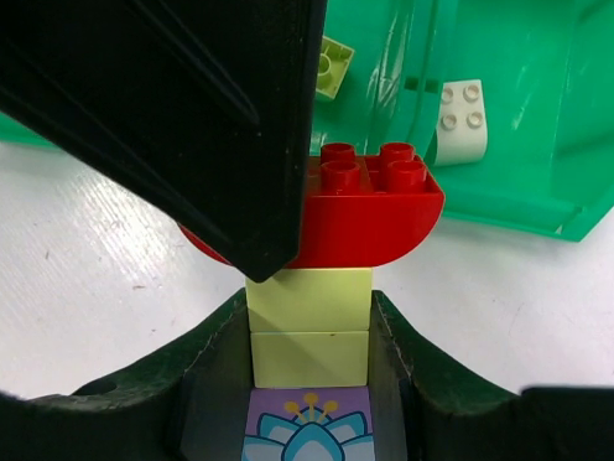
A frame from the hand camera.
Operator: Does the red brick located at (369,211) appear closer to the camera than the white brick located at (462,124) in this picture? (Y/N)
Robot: Y
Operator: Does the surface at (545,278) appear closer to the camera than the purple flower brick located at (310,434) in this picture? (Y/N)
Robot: N
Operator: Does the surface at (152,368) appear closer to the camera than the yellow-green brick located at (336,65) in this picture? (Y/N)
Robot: Y
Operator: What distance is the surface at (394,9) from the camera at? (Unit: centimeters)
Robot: The surface at (394,9) sits about 29.3 centimeters away.
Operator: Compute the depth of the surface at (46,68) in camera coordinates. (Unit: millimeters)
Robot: Roughly 74 millimeters.
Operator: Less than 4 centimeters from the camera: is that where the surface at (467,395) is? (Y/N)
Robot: N
